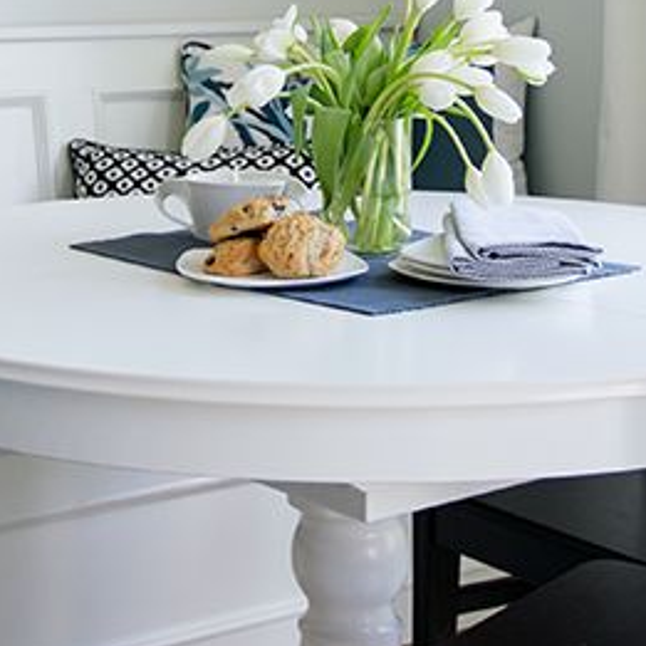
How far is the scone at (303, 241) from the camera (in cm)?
188.8
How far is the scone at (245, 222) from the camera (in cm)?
194.4
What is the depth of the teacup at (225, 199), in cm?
205.1
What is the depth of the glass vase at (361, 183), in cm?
203.9
